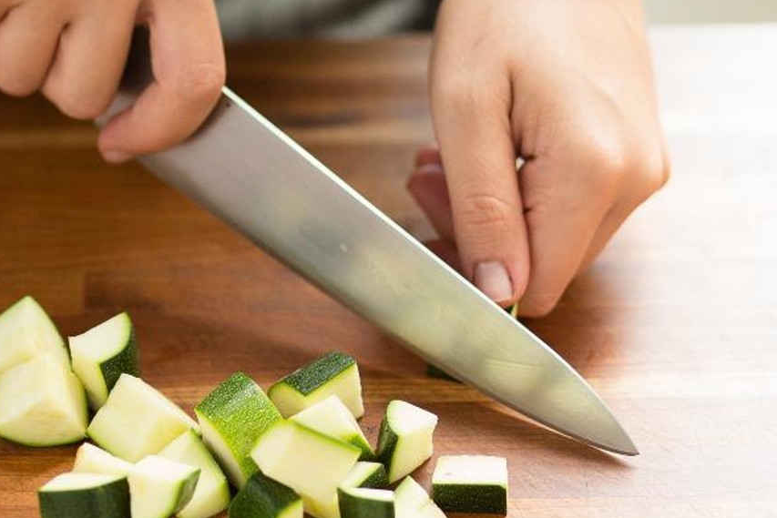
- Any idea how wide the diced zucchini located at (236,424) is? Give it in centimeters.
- About 2.4 centimeters.
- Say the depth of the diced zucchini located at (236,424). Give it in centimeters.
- About 47.7 centimeters.
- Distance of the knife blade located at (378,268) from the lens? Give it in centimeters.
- About 50.7 centimeters.
